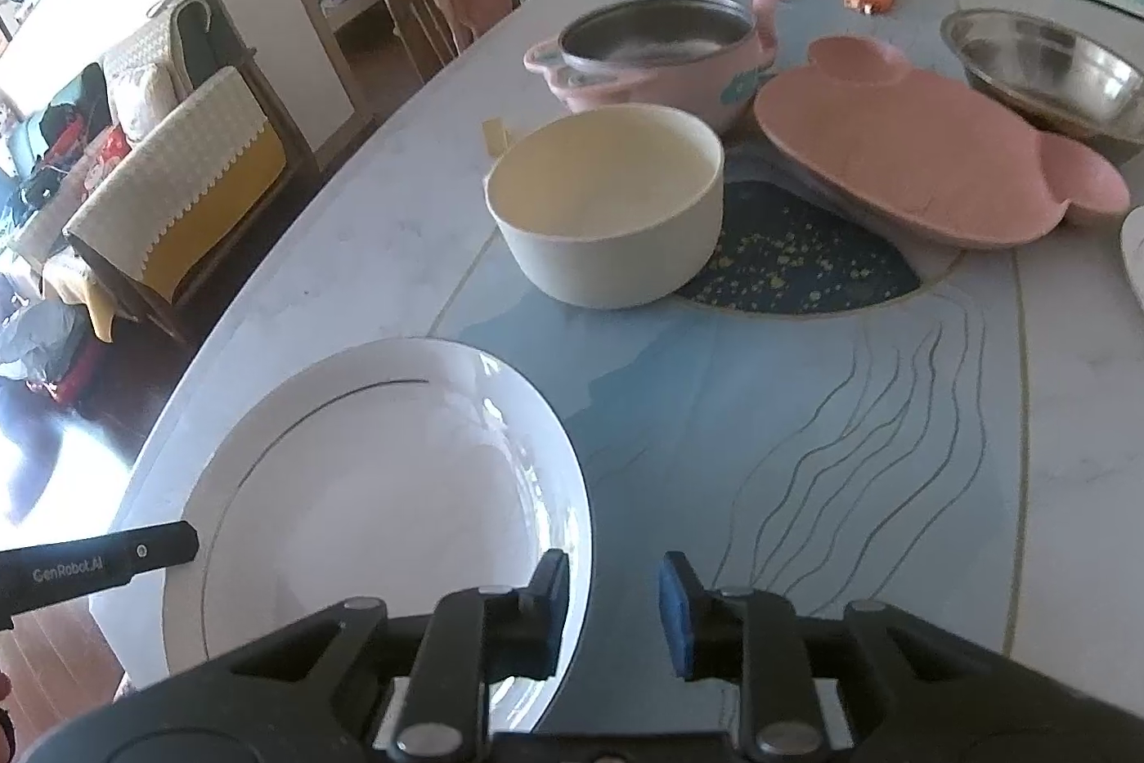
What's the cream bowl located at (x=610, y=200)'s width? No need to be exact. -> My estimate is 4 inches.
